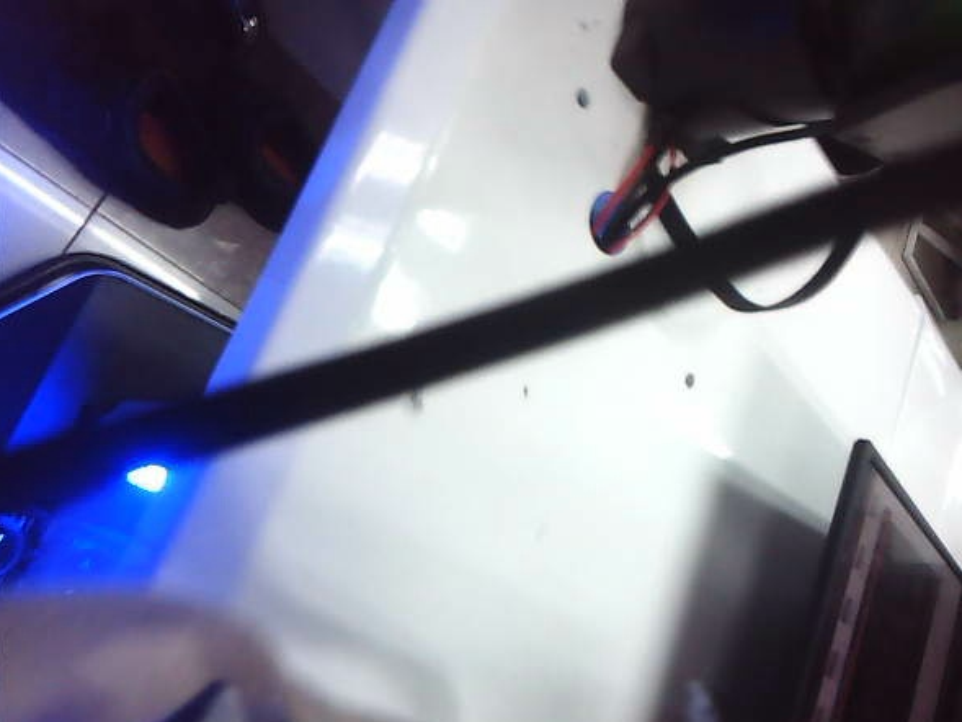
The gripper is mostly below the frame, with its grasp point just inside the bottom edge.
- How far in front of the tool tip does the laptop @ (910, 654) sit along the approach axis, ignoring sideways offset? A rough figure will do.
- 178 millimeters ahead.
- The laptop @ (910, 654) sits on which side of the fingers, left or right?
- I'm going with right.
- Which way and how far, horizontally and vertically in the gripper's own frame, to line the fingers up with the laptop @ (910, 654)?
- The gripper should go 181 millimeters to the right and 190 millimeters down.
